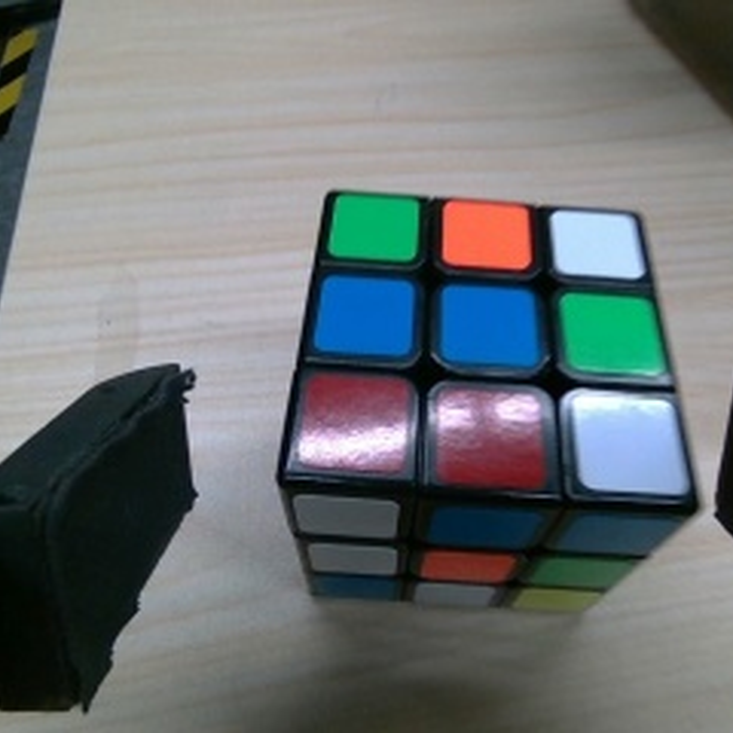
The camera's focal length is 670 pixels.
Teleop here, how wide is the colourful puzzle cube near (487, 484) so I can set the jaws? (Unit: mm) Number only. 55
